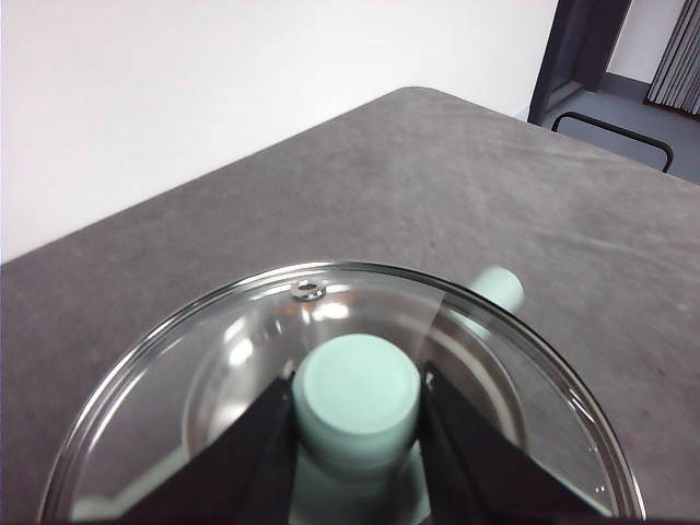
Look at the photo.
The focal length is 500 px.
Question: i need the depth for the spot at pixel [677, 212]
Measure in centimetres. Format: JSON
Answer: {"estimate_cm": 63.3}

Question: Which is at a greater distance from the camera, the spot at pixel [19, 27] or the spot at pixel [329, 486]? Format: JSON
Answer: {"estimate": "spot at pixel [19, 27]"}

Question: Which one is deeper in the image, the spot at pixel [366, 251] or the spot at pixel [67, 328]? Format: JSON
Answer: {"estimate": "spot at pixel [366, 251]"}

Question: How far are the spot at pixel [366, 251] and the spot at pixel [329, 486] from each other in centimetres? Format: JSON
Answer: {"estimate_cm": 43.1}

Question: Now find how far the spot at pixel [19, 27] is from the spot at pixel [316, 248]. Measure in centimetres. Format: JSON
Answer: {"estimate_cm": 32.2}

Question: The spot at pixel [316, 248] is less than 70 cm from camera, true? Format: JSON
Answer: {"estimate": true}

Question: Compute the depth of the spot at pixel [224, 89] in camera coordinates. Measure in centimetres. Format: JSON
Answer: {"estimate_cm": 59.8}

